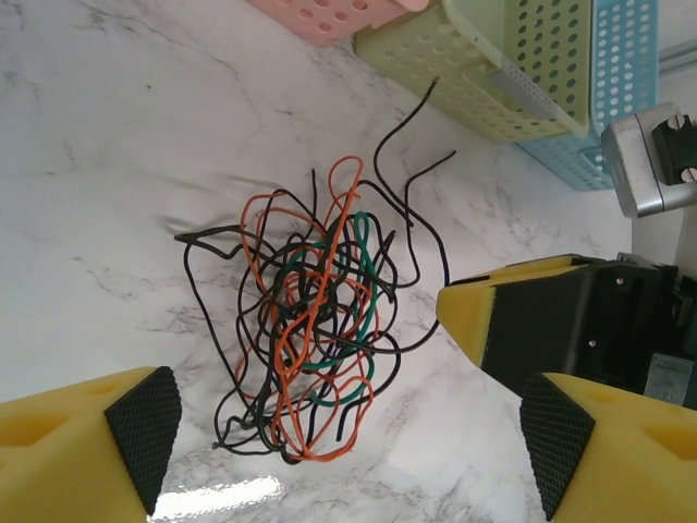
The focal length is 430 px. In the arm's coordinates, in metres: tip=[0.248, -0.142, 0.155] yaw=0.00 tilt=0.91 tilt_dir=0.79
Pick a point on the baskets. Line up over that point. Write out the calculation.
Baskets: pixel (457, 67)
Going straight down, the gripper lands at: (150, 341)
Offset right in the image: about 0.167 m
Offset up in the image: about 0.175 m
Image right, in the arm's axes = (cos(yaw), sin(yaw)) = (cos(0.00), sin(0.00)) = (1.000, 0.000)
Image up, in the arm's axes = (-sin(yaw), cos(yaw)) = (0.000, 1.000)
Move = offset right * image right + offset up * image up = 0.167 * (1.000, 0.000) + 0.175 * (0.000, 1.000) = (0.167, 0.175) m
New position = tip + move = (0.248, -0.142) + (0.167, 0.175) = (0.415, 0.033) m
Distance to move = sqrt(0.167^2 + 0.175^2) = 0.242 m
Lined up before the move (within 0.02 m)? 0.242 >= 0.02, so no
